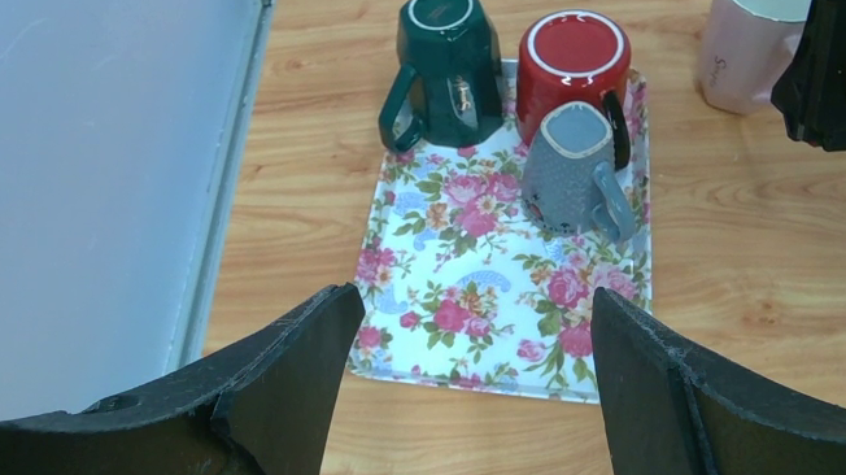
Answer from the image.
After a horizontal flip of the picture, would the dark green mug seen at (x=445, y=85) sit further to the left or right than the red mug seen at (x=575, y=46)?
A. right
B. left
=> A.
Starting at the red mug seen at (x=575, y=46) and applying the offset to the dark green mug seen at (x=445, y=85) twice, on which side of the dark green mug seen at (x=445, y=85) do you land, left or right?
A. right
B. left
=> B.
